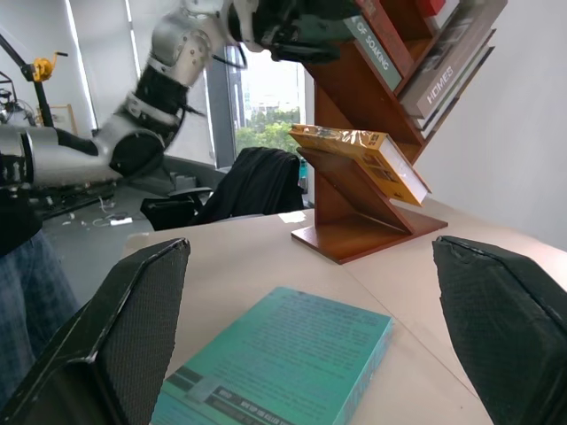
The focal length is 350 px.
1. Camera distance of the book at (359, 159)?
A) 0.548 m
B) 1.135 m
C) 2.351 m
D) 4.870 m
A) 0.548 m
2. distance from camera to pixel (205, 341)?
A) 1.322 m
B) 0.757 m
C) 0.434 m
C) 0.434 m
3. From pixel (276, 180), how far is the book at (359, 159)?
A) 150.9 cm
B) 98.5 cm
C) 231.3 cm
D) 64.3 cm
D) 64.3 cm
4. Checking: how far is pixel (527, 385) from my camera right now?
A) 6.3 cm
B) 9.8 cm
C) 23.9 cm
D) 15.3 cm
A) 6.3 cm
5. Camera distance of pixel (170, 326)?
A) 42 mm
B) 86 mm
B) 86 mm
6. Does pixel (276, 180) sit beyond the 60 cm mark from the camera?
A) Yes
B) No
A) Yes
